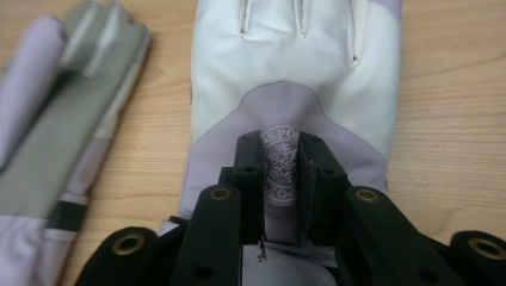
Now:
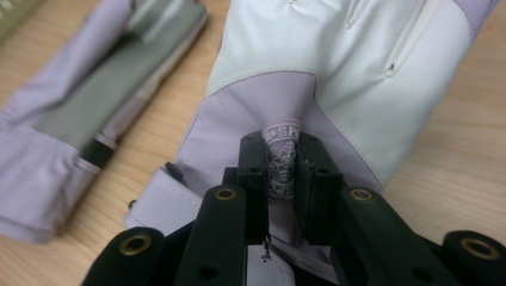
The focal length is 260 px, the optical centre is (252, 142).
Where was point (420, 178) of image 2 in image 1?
[419, 133]
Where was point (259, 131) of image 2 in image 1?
[261, 130]
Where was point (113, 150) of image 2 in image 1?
[86, 205]
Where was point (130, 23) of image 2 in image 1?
[64, 60]
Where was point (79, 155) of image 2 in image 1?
[45, 225]
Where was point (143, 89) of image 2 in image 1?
[103, 128]
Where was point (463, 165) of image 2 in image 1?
[450, 109]
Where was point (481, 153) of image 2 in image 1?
[460, 94]
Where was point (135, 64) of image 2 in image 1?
[85, 103]
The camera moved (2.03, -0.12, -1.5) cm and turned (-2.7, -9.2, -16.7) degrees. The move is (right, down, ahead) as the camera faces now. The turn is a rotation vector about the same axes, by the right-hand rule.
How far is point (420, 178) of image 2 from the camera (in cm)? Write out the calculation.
Same point in image 1: (419, 133)
Lens distortion: small
With the camera's turn undone = (419, 133) rotated by (2.7, 9.2, 16.7) degrees = (481, 180)
Shift in x = 481 − 420 = 61 px
Pixels from centre = 481 − 252 = 229 px
Depth = (focal length × move right − pixels from centre × move ahead) / shift = (260 × 2.03 − 229 × (-1.5)) / 61 = (527.8 − (-343.5)) / 61 = 871.3 / 61 = 14.3 cm
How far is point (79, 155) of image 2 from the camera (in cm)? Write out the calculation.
Same point in image 1: (45, 225)
Lens distortion: small
With the camera's turn undone = (45, 225) rotated by (2.7, 9.2, 16.7) degrees = (96, 154)
Shift in x = 96 − 79 = 17 px
Pixels from centre = 96 − 252 = -156 px
Depth = (focal length × move right − pixels from centre × move ahead) / shift = (260 × 2.03 − (-156) × (-1.5)) / 17 = (527.8 − 234) / 17 = 293.8 / 17 = 17.3 cm
